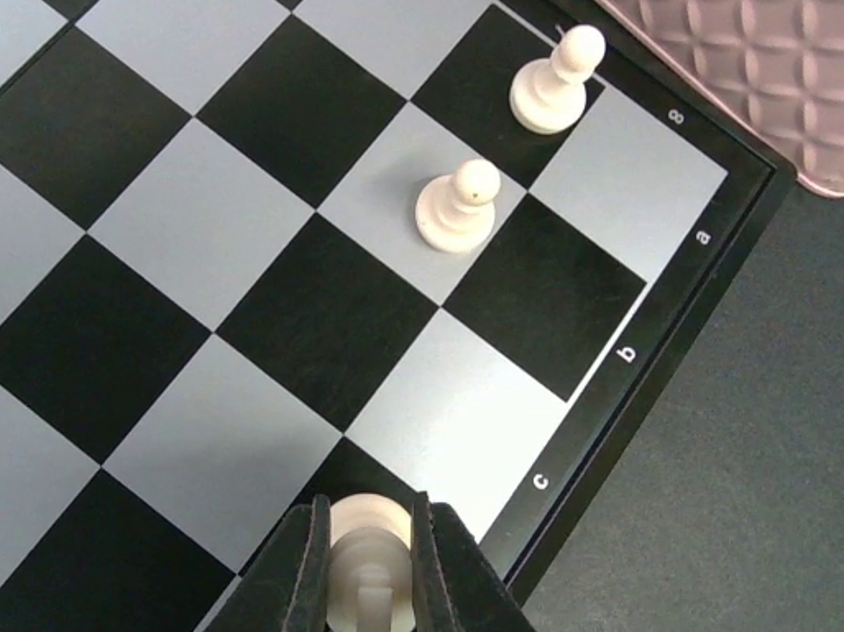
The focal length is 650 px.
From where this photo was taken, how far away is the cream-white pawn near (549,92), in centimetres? 13.0 centimetres.
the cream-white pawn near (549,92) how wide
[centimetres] 1.3 centimetres.
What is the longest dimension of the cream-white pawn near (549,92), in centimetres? 2.2 centimetres.
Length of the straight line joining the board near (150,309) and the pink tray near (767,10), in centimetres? 13.9 centimetres.
